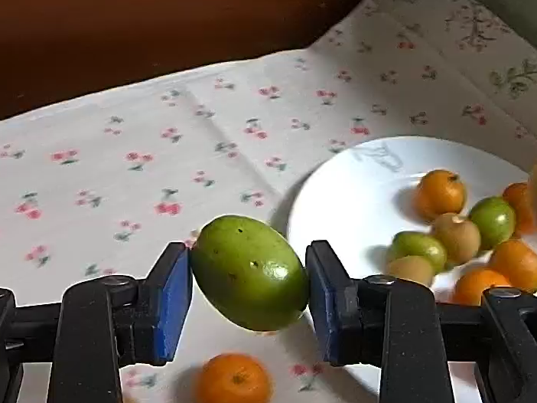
Operator: How far is the green fruit near (245, 267) from where the picture was taken?
Robot: 5.6 inches.
Operator: How far should the jaws open to grab the green fruit near (245, 267)?
Robot: 1.3 inches.
Operator: How do the orange near (232, 381) and the cherry-print cloth near (50, 198) compare, which is closer to the camera?
Robot: The orange.
